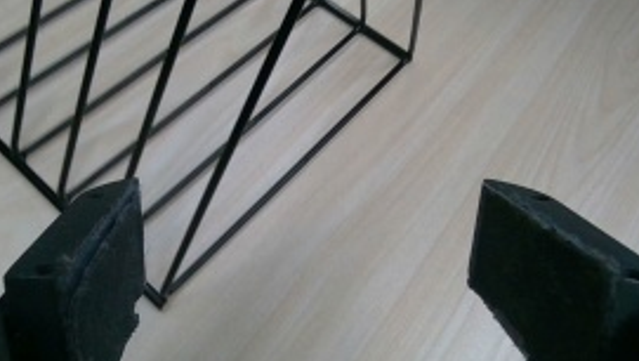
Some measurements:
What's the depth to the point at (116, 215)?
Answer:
Roughly 7.9 cm.
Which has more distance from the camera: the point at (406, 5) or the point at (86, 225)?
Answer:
The point at (406, 5).
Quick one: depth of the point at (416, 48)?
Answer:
Roughly 30.6 cm.
